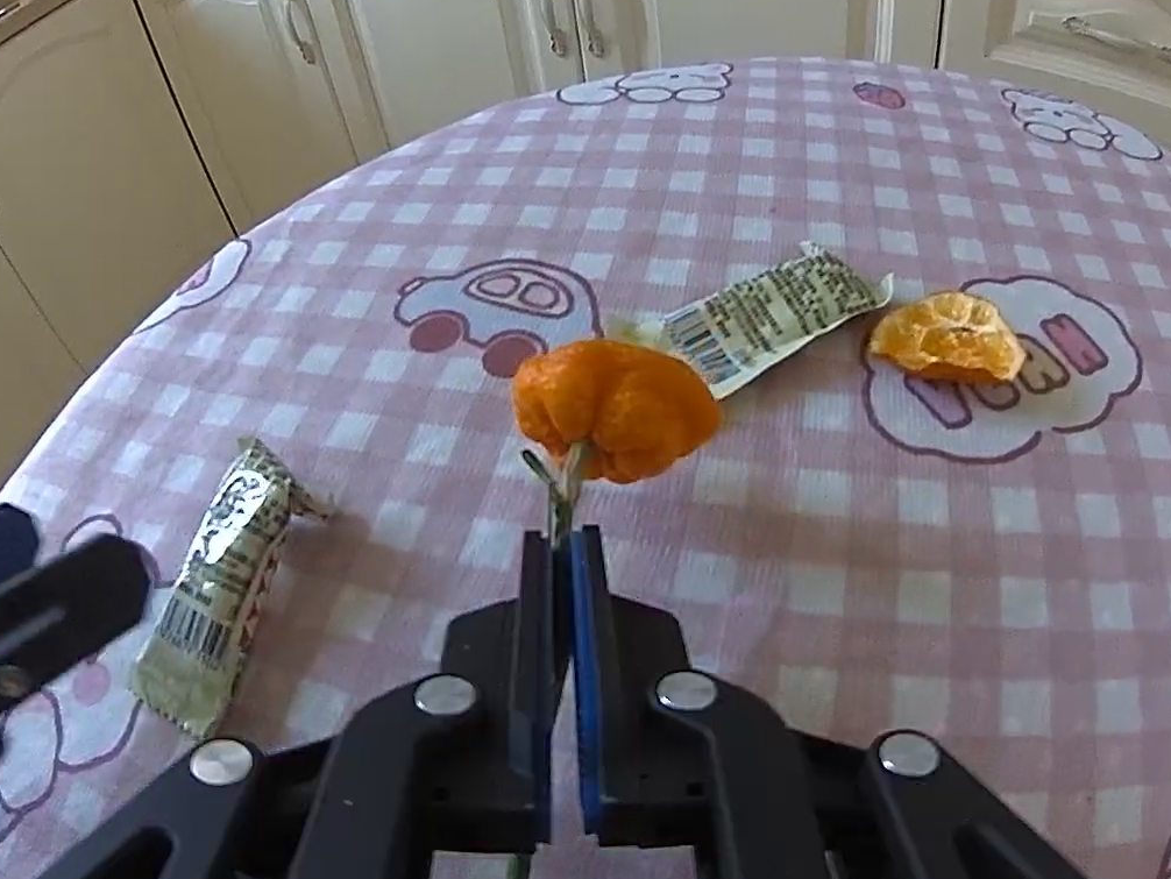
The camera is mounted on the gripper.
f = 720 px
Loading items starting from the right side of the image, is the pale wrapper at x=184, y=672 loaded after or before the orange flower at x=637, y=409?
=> after
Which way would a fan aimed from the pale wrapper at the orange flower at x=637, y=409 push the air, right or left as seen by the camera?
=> right
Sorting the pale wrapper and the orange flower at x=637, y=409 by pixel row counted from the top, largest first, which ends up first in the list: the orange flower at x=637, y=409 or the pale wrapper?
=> the pale wrapper
